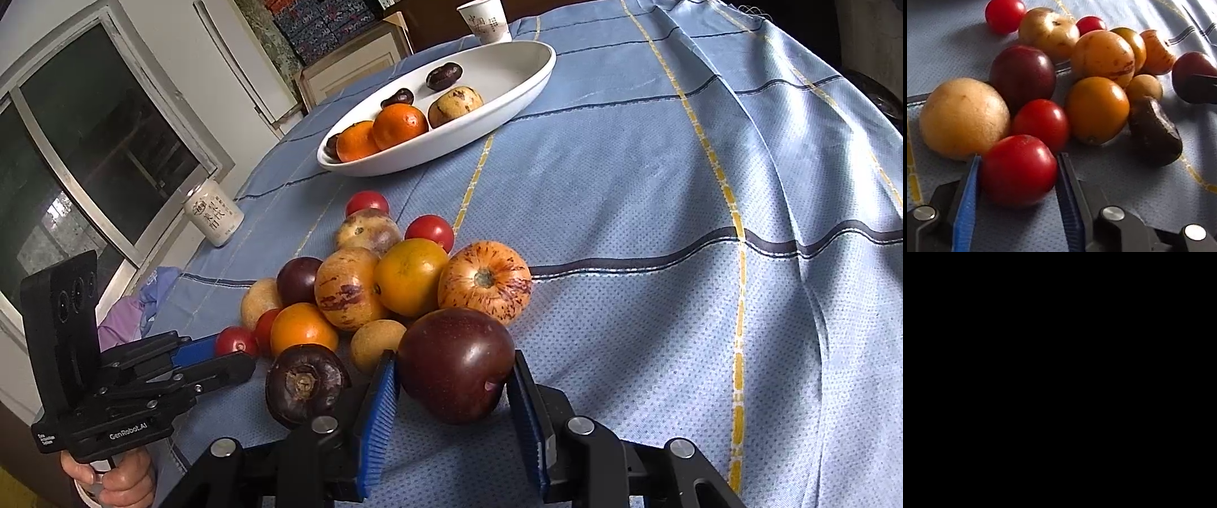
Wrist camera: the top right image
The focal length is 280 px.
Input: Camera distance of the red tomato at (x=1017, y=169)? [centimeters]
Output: 10.7 centimeters
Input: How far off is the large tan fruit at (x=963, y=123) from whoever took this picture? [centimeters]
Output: 12.1 centimeters
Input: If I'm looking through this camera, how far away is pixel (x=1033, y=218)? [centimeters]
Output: 12.8 centimeters
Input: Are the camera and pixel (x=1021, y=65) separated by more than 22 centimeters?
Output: Nope
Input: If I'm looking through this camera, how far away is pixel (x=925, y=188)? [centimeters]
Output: 12.2 centimeters
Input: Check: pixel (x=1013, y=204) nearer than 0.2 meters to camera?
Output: Yep
